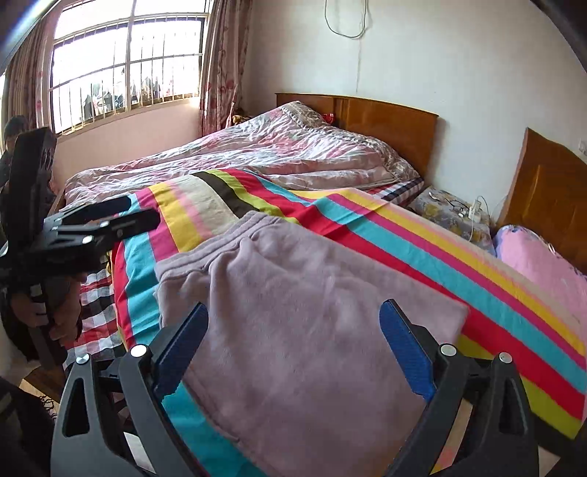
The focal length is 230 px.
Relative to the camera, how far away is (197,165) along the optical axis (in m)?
1.11

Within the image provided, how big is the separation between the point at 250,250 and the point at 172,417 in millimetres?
214

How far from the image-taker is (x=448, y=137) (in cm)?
110.7

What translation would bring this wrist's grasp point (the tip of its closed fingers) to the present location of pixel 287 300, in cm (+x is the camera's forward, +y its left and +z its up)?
(9.0, 0.9, -2.0)

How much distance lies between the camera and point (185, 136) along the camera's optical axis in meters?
1.90

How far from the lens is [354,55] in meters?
1.25

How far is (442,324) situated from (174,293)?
0.29 m

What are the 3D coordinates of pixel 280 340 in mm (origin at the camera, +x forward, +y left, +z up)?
(189, 14, -87)

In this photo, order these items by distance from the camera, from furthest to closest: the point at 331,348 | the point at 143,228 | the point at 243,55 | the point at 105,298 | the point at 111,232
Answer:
the point at 243,55, the point at 105,298, the point at 331,348, the point at 143,228, the point at 111,232

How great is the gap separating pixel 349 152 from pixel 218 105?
1.45 m

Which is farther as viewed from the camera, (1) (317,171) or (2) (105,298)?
(1) (317,171)

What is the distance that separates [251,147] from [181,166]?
1.764 feet

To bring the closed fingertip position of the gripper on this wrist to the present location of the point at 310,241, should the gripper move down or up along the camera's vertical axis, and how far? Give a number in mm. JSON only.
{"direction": "up", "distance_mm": 39}

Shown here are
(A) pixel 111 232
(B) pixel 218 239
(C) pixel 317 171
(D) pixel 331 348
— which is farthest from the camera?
(C) pixel 317 171

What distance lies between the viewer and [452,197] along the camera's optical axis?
45.94 inches

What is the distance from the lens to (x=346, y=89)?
1.45m

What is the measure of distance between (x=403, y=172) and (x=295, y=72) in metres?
1.39

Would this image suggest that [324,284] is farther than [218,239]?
No

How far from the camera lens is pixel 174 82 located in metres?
1.60

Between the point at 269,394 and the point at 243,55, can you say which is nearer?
the point at 269,394

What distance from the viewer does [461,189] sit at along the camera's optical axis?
1183mm

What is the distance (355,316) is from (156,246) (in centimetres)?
33.4

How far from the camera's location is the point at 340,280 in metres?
0.24

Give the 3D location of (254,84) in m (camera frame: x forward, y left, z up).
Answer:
(2.049, 0.453, 1.762)

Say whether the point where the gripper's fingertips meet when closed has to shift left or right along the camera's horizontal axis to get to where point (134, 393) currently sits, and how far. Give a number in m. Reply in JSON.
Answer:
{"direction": "left", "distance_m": 0.050}

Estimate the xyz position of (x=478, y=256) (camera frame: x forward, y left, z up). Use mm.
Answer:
(362, -388, -28)

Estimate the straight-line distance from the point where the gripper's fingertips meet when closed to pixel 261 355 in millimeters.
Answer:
83
